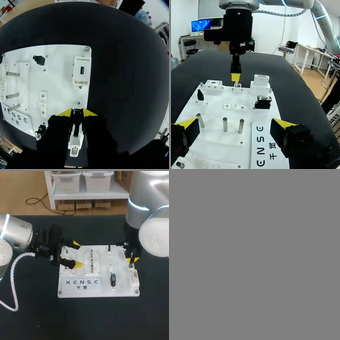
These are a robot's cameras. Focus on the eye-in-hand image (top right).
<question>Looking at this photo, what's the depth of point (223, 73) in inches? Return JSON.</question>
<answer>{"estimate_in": 16.1}</answer>
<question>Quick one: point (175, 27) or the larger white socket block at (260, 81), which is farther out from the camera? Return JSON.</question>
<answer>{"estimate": "point (175, 27)"}</answer>
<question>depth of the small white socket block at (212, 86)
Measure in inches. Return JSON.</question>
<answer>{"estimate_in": 11.2}</answer>
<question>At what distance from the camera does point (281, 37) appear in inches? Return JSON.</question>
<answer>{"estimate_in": 100.9}</answer>
